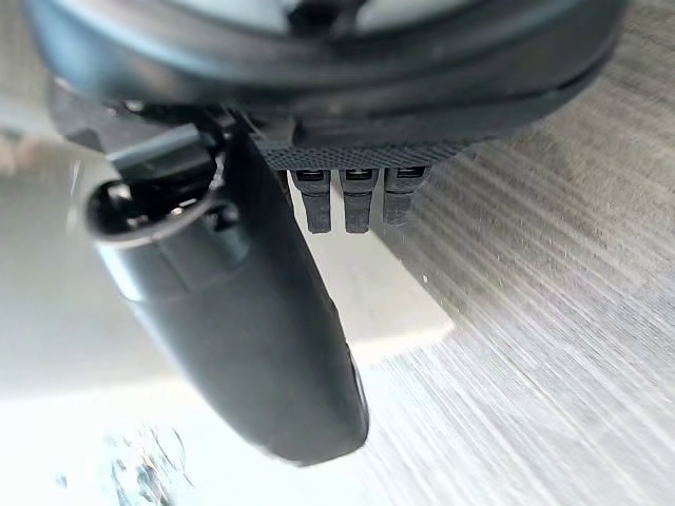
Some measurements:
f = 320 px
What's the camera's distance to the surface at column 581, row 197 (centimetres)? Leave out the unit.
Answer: 51.8
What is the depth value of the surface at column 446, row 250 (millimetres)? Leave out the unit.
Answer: 673
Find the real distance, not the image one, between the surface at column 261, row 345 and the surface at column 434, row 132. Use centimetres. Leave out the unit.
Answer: 5.2
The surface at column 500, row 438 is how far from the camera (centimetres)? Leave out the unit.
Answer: 59.7
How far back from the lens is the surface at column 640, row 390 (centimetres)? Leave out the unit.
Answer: 46.4
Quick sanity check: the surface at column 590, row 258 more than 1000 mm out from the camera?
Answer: no
